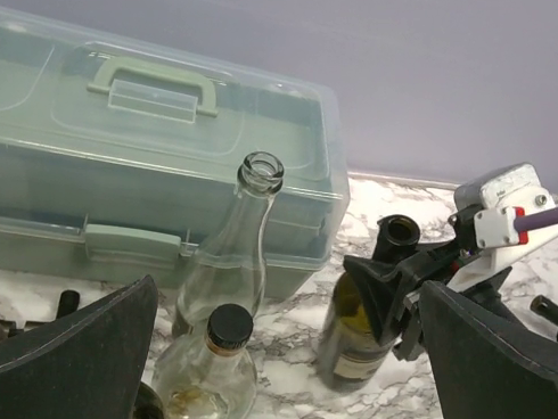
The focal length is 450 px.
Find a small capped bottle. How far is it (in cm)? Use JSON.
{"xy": [213, 368], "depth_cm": 31.2}
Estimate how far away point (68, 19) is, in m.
0.511
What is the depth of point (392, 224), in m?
0.342
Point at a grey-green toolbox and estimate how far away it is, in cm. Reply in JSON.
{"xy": [112, 148], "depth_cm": 39.1}
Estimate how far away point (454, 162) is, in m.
0.816
